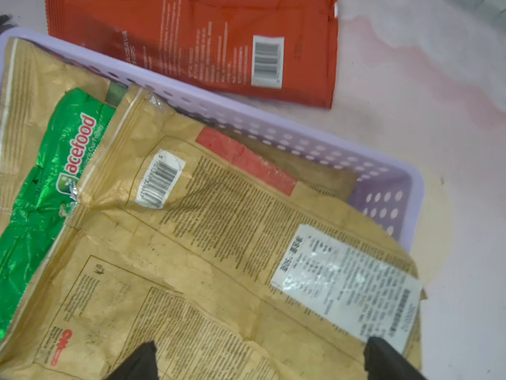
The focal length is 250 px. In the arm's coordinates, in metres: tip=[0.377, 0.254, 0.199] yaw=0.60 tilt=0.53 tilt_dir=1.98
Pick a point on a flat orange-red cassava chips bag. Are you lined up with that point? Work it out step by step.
Flat orange-red cassava chips bag: at (199, 36)
Going straight down, the gripper lands at: (248, 294)
Gap right in the picture ~ -0.048 m
Gap up in the picture ~ 0.226 m
Picture right, in the arm's axes = (cos(yaw), sin(yaw)) = (cos(0.60), sin(0.60)) = (0.825, 0.565)
Picture up, in the arm's axes = (-sin(yaw), cos(yaw)) = (-0.565, 0.825)
Move = gap right * picture right + gap up * picture up = -0.048 * (0.825, 0.565) + 0.226 * (-0.565, 0.825) = (-0.167, 0.159) m
Target = tip + move = (0.377, 0.254) + (-0.167, 0.159) = (0.210, 0.413) m
Distance to move = sqrt((-0.167)**2 + 0.159**2) = 0.231 m
Lined up (within 0.02 m)? 0.231 >= 0.02, so no
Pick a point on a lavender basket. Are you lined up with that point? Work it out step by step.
Lavender basket: at (410, 181)
Going straight down, the gripper lands at: (248, 294)
Gap right in the picture ~ 0.135 m
Gap up in the picture ~ 0.081 m
Picture right, in the arm's axes = (cos(yaw), sin(yaw)) = (cos(0.60), sin(0.60)) = (0.825, 0.565)
Picture up, in the arm's axes = (-sin(yaw), cos(yaw)) = (-0.565, 0.825)
Move = gap right * picture right + gap up * picture up = 0.135 * (0.825, 0.565) + 0.081 * (-0.565, 0.825) = (0.066, 0.143) m
Target = tip + move = (0.377, 0.254) + (0.066, 0.143) = (0.443, 0.397) m
Distance to move = sqrt(0.066**2 + 0.143**2) = 0.157 m
Lined up (within 0.02 m)? 0.157 >= 0.02, so no
